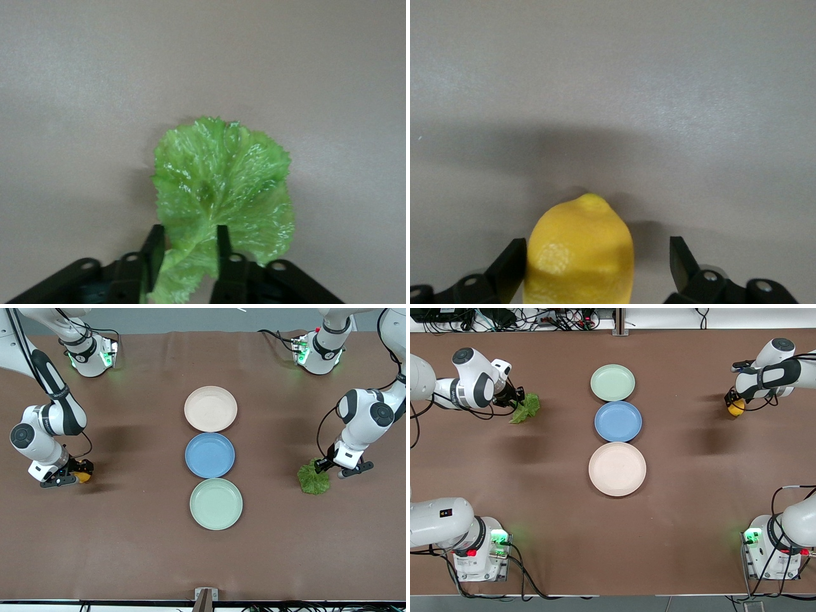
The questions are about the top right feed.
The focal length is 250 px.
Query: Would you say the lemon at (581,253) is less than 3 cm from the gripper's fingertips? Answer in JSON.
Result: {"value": false}
